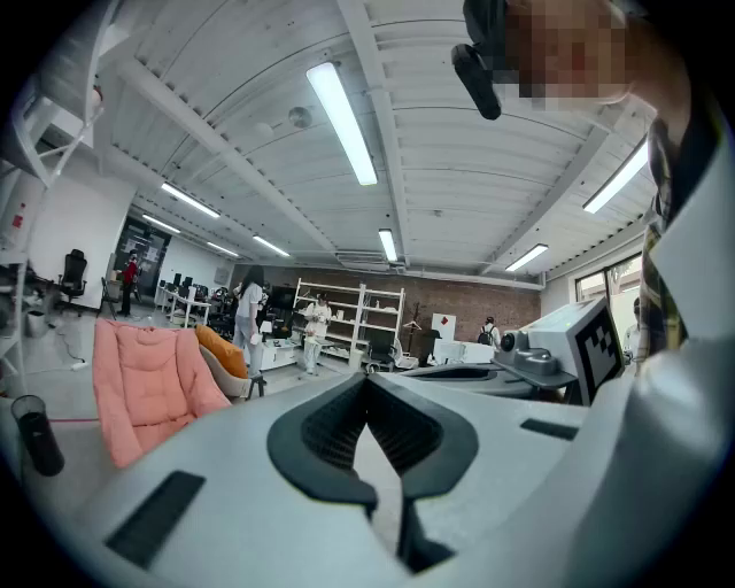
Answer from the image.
The camera depth at the spot at (485, 270) is 3.77 metres.
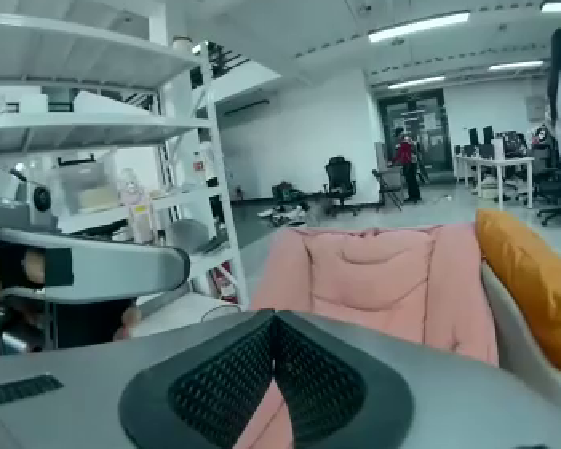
The camera depth at the spot at (406, 264) is 0.63 metres.
